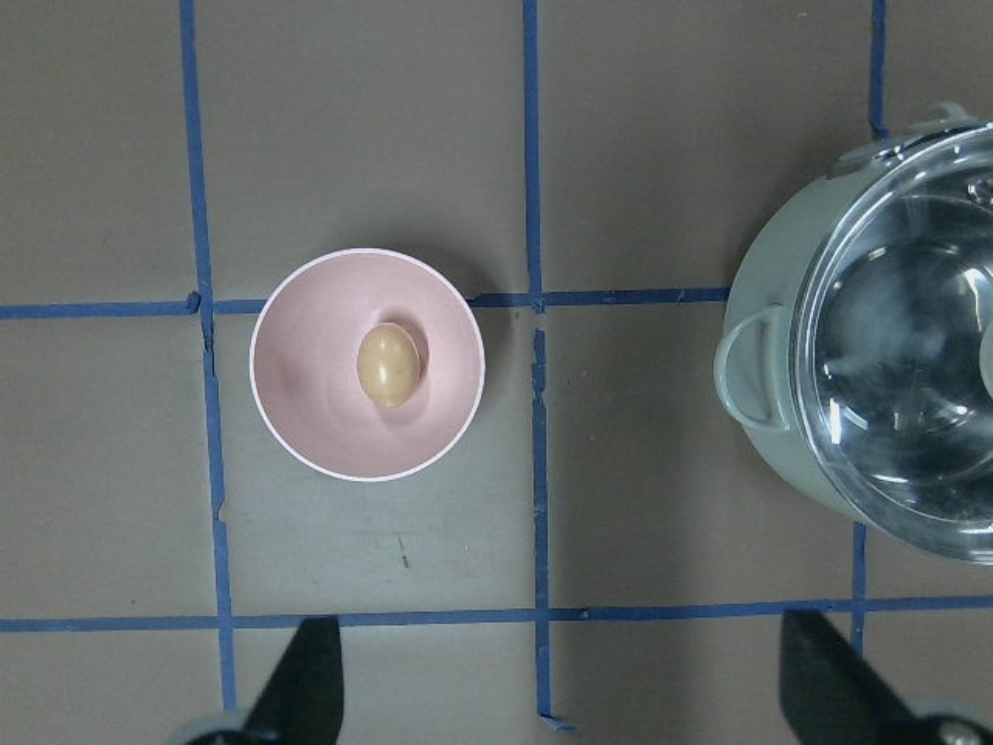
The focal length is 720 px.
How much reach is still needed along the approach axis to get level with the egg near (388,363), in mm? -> About 328 mm along the axis.
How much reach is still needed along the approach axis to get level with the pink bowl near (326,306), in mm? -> About 350 mm along the axis.
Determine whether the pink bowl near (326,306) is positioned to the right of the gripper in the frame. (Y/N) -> N
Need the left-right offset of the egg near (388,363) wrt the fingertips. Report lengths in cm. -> Approximately 9.0 cm to the left.
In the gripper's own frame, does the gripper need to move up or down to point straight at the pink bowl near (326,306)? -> It's up in the gripper's frame.
